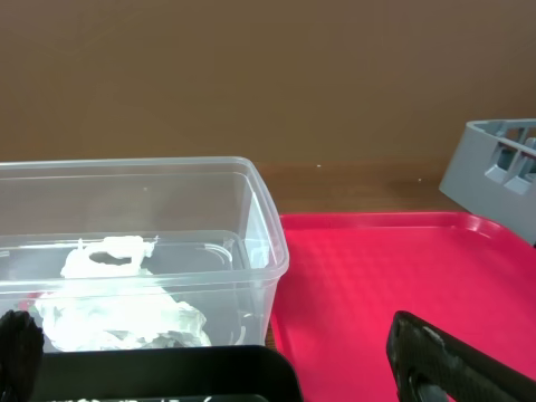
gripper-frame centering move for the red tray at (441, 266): 239 millimeters to the right, 155 millimeters down
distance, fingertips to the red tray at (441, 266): 373 millimeters
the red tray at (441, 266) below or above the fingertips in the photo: above
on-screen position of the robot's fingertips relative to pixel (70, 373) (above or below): above
